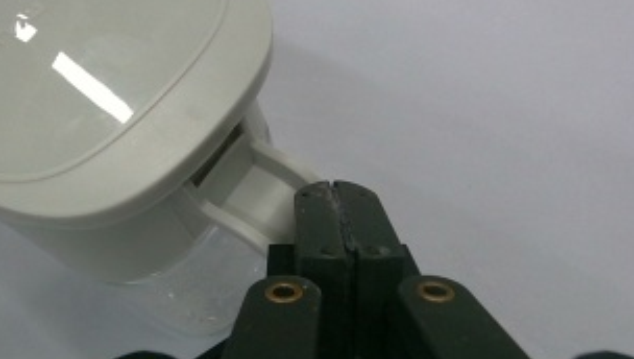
> Tell me how far into the scene pixel [610, 282] sits, measured from the camera.
6.7 in
> So how far away from us is pixel [595, 46] in this picture?
9.1 in
> In the actual world, pixel [413, 236] is how far from pixel [616, 224]?
3.1 in
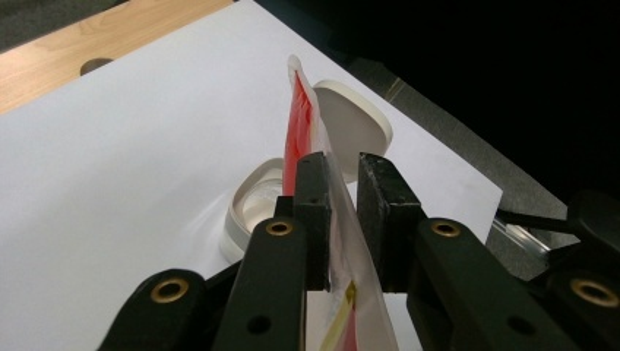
> Tell me how far into the scene pixel [269, 70] sits, measured from the camera.
17.5 in
> So how far away from us is pixel [429, 117] in this picture?
57.9 in
> In the actual world, pixel [149, 81] is how far from pixel [157, 19]?
5.3 in
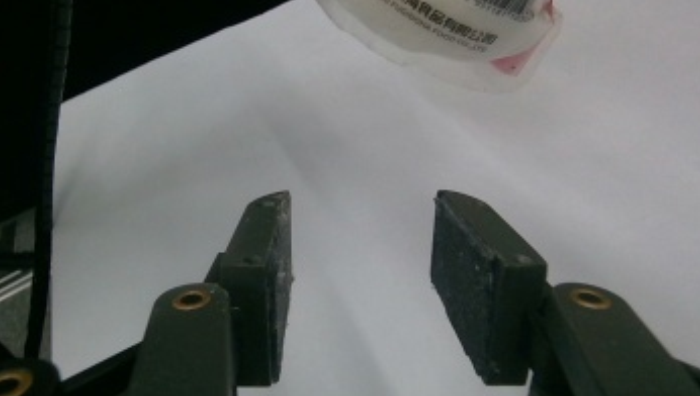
> Tell me how far into the scene pixel [640, 104] sits, measured from the camera.
9.9 in
> So how far away from us is pixel [476, 31] in this picture?
6.4 in
> In the actual world, pixel [134, 100] is how far from pixel [310, 174]?
8.0 in
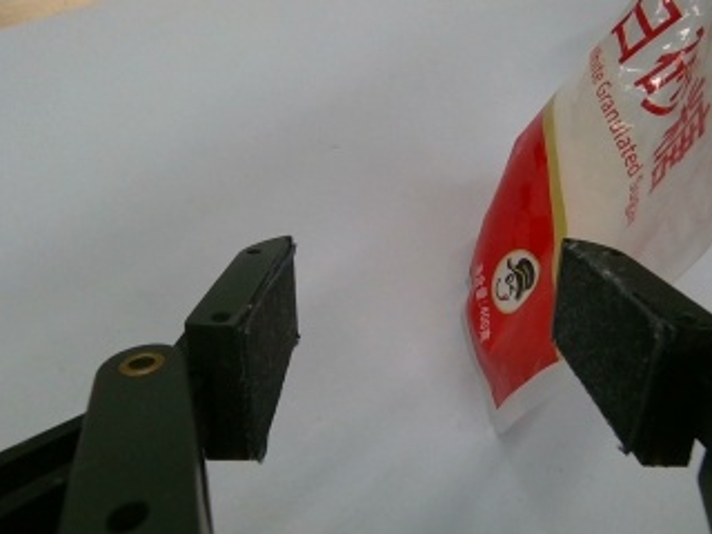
> Tell me how far into the scene pixel [43, 150] sits, measured from the camera.
8.6 in
> So how far away from us is pixel [270, 461] in this picture?
6.4 in
> In the actual world, pixel [270, 461] is how far from pixel [568, 161]?
5.5 in
